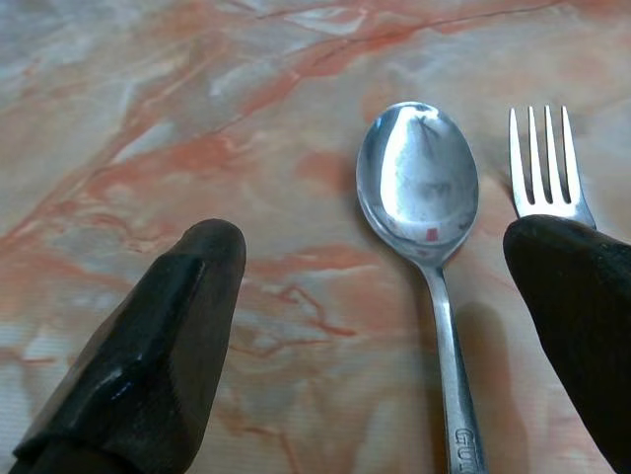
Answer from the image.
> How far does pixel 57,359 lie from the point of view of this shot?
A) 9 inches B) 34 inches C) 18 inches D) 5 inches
D) 5 inches
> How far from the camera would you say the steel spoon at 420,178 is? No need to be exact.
5 inches.
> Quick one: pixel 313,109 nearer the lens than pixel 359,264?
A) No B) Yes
A) No
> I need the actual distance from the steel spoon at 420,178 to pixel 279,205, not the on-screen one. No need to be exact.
2 inches.
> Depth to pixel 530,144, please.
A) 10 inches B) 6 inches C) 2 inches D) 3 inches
B) 6 inches
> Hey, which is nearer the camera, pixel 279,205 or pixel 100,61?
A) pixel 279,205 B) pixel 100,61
A) pixel 279,205
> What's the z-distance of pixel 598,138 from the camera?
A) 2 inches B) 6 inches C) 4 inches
B) 6 inches
